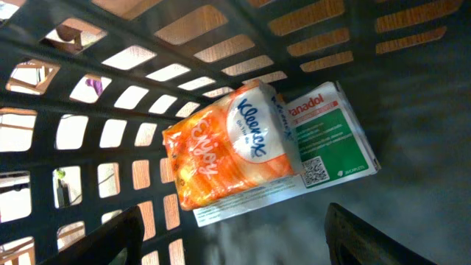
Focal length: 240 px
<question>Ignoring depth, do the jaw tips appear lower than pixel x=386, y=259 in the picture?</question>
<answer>No.</answer>
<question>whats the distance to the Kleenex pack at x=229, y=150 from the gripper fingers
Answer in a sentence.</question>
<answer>The Kleenex pack at x=229, y=150 is located 3.6 centimetres from the end effector's fingertips.</answer>
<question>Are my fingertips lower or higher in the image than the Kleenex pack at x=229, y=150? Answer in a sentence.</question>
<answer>In the image, the fingertips appear lower than the Kleenex pack at x=229, y=150.</answer>
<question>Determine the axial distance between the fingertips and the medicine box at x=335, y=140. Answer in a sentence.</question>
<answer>Along where the gripper points, the separation between its tips and the medicine box at x=335, y=140 is 4.7 centimetres.</answer>
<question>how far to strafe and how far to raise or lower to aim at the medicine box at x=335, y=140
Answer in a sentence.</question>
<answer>In the wrist camera view, aligning the jaws with the medicine box at x=335, y=140 takes a move of 5.6 centimetres to the right and 1.0 centimetres up.</answer>
